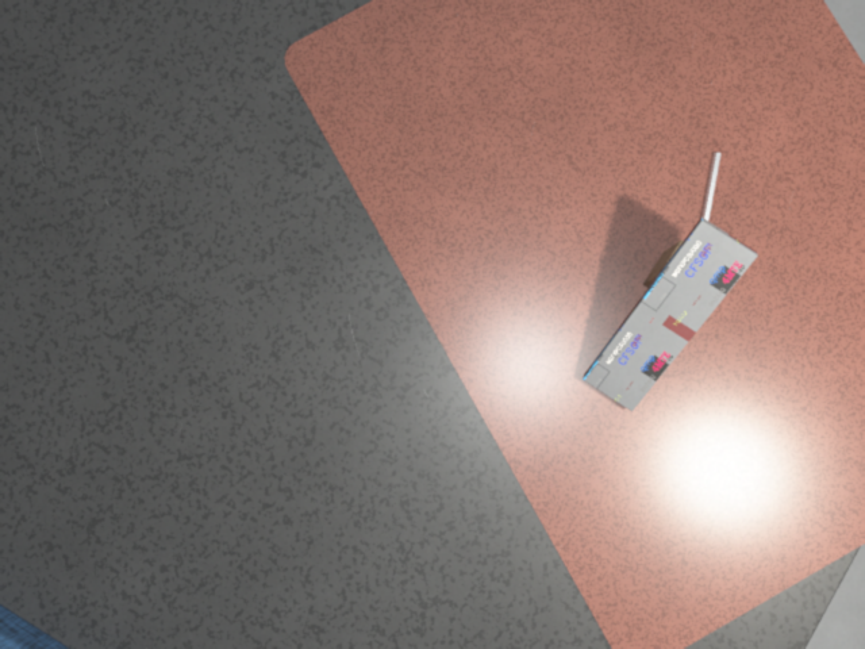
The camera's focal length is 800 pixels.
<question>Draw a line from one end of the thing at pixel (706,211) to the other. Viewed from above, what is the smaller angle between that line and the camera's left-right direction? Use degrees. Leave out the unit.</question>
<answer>78</answer>
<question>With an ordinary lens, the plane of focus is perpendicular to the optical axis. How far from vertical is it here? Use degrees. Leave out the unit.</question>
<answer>85</answer>
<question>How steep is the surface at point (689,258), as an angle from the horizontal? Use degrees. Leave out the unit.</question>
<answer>30</answer>
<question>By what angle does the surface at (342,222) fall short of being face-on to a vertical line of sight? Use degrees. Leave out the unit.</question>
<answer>0</answer>
